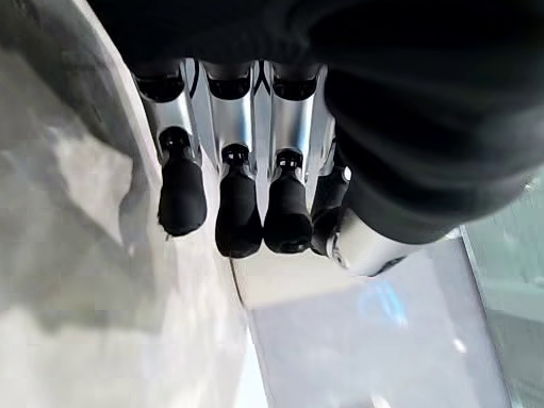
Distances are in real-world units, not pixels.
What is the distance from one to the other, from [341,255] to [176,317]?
0.10m

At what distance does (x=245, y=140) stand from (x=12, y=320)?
0.10 metres

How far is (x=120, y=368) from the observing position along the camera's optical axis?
0.345 ft

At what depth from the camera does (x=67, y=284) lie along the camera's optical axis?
8.7 centimetres

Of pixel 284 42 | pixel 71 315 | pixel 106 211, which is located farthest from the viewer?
pixel 106 211

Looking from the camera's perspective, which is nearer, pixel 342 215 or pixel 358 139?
pixel 358 139

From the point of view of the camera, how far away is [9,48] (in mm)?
83

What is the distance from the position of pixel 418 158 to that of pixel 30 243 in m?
0.09

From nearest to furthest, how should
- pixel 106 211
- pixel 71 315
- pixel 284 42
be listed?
pixel 284 42 < pixel 71 315 < pixel 106 211

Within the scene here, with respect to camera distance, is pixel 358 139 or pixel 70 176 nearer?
pixel 358 139

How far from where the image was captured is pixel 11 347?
65 mm

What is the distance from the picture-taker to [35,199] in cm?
8.2

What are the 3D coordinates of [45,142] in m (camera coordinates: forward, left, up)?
(0.090, 0.061, 0.017)

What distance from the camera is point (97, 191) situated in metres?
0.12

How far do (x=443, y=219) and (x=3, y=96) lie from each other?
0.339 feet

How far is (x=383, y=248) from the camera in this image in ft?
0.32

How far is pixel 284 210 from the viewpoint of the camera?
12.8cm

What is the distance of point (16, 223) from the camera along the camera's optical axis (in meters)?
0.07

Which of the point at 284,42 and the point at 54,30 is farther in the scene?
the point at 54,30

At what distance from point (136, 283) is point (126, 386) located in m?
0.04

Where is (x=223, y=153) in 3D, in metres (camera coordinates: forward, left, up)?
(0.142, 0.021, 0.021)

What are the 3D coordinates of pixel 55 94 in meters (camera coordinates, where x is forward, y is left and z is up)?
(0.101, 0.065, 0.033)

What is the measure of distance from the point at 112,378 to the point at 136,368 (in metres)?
0.02
